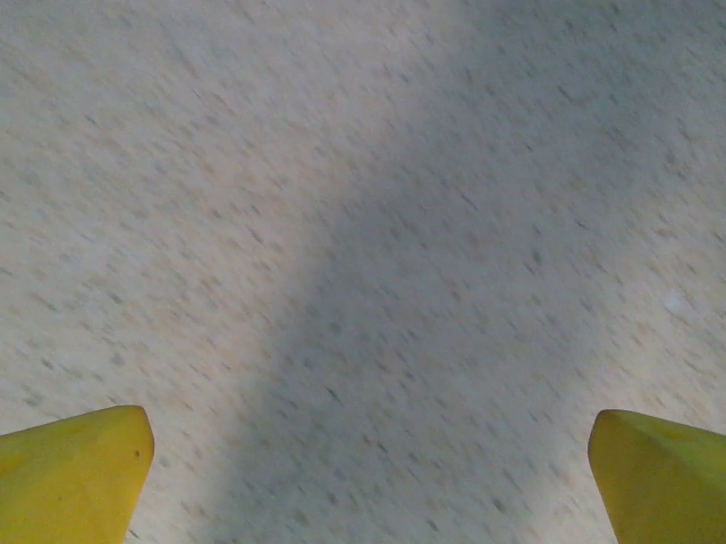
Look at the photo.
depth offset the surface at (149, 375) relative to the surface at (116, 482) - 9.9 cm
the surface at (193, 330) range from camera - 18.6 cm
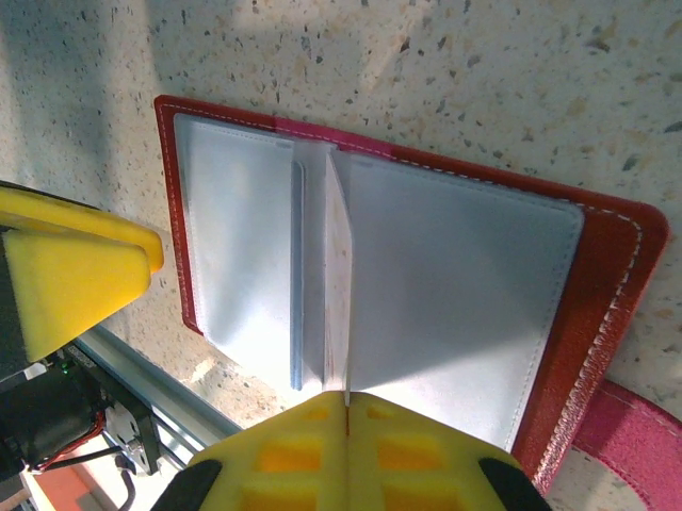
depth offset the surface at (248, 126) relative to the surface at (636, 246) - 5.5 cm
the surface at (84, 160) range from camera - 22.5 cm
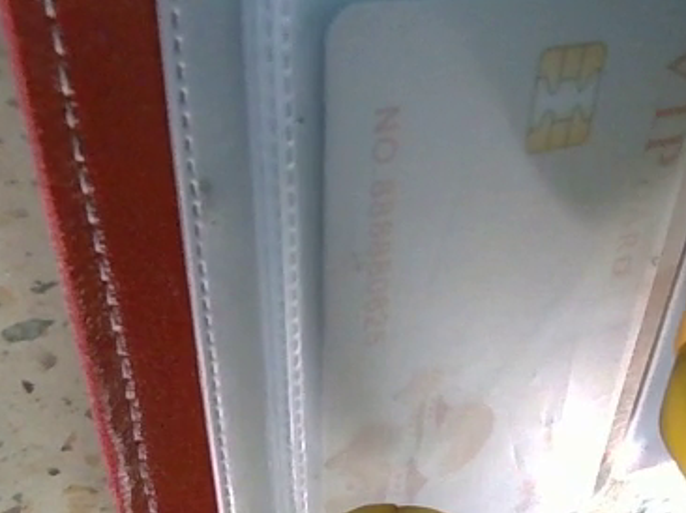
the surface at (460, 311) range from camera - 8.9 cm
